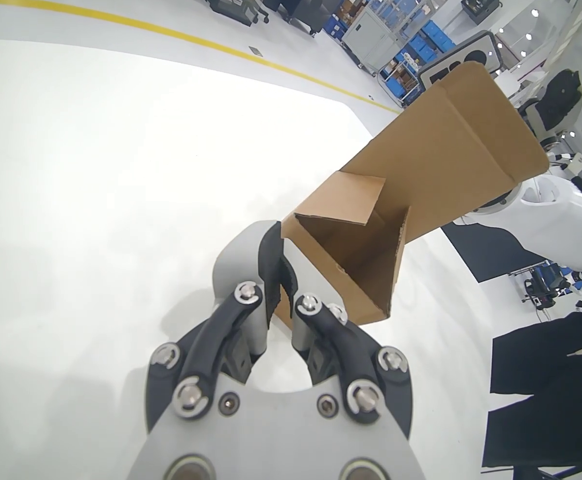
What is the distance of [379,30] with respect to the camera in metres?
4.686

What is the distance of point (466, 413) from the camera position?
0.277 metres

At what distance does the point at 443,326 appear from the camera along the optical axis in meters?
0.342

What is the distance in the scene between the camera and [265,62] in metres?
2.150

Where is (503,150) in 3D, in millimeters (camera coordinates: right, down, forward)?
(134, -56, 145)

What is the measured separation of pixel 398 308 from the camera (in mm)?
296

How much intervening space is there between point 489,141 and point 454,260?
43.6 cm

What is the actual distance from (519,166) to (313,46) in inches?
181.57

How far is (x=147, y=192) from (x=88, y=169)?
0.136 feet

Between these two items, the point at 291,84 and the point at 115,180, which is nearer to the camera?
the point at 115,180

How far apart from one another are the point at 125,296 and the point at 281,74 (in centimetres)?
269.3

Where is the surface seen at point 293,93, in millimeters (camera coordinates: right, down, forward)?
(6, -271, 425)

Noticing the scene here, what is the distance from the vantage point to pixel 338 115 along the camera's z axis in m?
0.513

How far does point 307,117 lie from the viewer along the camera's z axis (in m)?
0.408

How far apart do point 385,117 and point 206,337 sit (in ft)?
16.324

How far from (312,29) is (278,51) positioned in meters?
1.961

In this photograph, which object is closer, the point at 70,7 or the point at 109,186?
the point at 109,186

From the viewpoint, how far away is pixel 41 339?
10.0 cm

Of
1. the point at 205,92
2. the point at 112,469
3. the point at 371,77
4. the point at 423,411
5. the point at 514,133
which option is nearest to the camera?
the point at 112,469

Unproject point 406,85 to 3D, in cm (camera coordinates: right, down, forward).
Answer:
(275.1, -367.3, 551.3)

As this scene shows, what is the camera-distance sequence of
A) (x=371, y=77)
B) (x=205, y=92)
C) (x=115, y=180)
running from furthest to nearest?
(x=371, y=77)
(x=205, y=92)
(x=115, y=180)

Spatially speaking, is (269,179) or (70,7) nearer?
(269,179)

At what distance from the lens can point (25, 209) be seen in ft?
0.393
